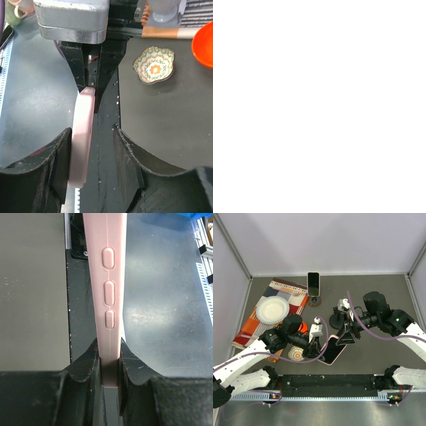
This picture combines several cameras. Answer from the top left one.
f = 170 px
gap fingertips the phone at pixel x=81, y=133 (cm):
3.1
